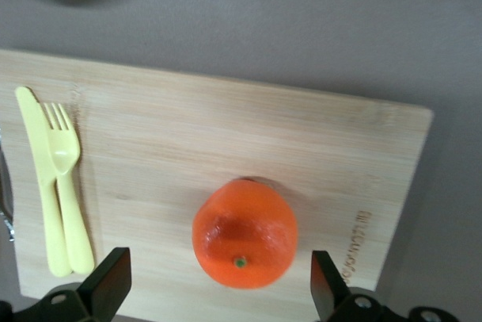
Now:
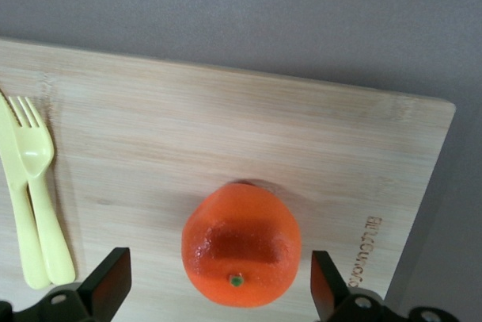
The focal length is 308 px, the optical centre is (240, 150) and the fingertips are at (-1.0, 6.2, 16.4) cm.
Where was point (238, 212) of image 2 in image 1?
[242, 204]
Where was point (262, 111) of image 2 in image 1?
[263, 116]
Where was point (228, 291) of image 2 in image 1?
[233, 272]
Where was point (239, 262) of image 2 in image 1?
[243, 247]
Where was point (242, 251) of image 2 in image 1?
[245, 236]
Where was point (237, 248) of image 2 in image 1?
[241, 234]
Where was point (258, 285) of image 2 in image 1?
[259, 266]
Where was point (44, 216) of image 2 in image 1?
[69, 210]
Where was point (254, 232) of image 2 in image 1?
[256, 220]
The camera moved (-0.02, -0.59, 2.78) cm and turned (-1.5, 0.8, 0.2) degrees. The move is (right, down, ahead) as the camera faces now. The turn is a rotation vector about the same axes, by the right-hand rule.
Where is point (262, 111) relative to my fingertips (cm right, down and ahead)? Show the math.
Match in image 1: (263, 116)
Lens distortion: small
Without the rotation = (263, 116) rotated by (1.5, -0.8, -0.2) degrees = (259, 108)
Disparity in x = 259 - 262 = -3 px, too small to triangulate
Depth: about 19.7 cm
Right of the camera = (x - centre x) * depth / focal length = (262 - 240) * 19.7 / 308 = 1.4 cm
Down from the camera = (y - centre y) * depth / focal length = (111 - 150) * 19.7 / 308 = -2.5 cm
Offset = (right, down, depth) - fingertips = (1.4, -2.5, 19.7) - (-1.0, 6.2, 16.4) = (2.4, -8.7, 3.3) cm
Between the fingers? no
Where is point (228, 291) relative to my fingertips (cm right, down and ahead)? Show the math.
Match in image 1: (233, 272)
Lens distortion: small
Without the rotation = (233, 272) rotated by (1.5, -0.8, -0.2) degrees = (229, 263)
Disparity in y = 263 - 291 = -28 px
Pixels from centre = 263 - 150 = 113 px
Depth = (focal length * move down - pixels from centre * move ahead) / disparity = (308 * (-0.59) - 113 * 2.78) / (-28) = (-181.72 - 314.14) / (-28) = -495.86 / (-28) = 17.7 cm
Right of the camera = (x - centre x) * depth / focal length = (228 - 240) * 17.7 / 308 = -0.7 cm
Down from the camera = (y - centre y) * depth / focal length = (291 - 150) * 17.7 / 308 = 8.1 cm
Offset = (right, down, depth) - fingertips = (-0.7, 8.1, 17.7) - (-1.0, 6.2, 16.4) = (0.3, 1.9, 1.3) cm
Between the fingers? no
